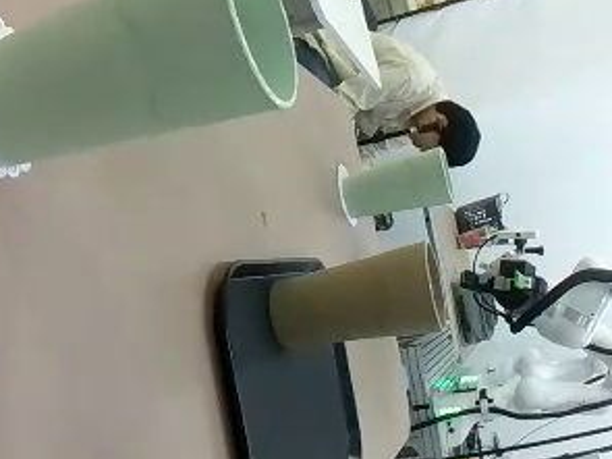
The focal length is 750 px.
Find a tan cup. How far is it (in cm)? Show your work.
Position in the image: (386, 293)
Endpoints: (347, 265), (365, 338)
Size in the image = √((365 − 347)² + (338 − 265)²) = 75 px
Actual size ≈ 6.9 cm
Depth = focal length × actual size / size in the image = 750 × 6.9 / 75 = 69.0 cm
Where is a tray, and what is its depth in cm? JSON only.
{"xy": [291, 401], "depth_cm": 70.9}
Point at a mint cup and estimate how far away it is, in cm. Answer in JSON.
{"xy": [185, 44], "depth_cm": 30.7}
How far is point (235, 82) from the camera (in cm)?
31.3
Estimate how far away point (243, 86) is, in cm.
31.4
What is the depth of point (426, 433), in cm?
246.5
